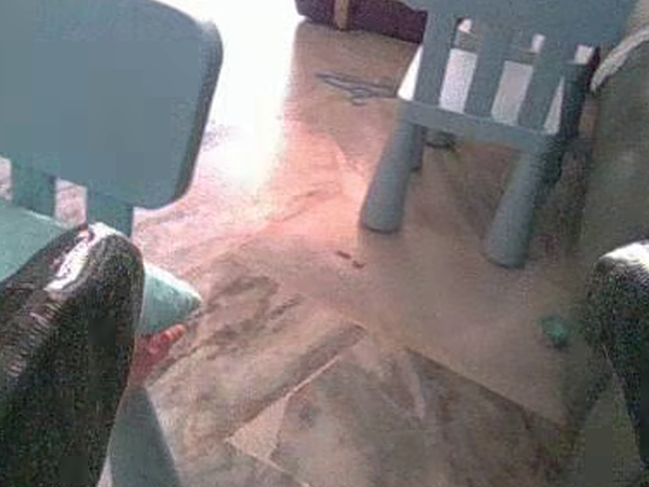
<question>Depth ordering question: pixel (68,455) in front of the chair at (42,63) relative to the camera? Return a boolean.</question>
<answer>true</answer>
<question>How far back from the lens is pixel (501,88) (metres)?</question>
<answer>1.262 metres</answer>
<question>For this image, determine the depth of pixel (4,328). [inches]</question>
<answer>2.7 inches</answer>
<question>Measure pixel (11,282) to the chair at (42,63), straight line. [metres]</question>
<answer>0.612 metres</answer>
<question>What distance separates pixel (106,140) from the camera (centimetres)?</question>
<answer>63.0 centimetres</answer>
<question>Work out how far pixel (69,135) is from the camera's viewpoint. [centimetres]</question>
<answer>64.2 centimetres</answer>
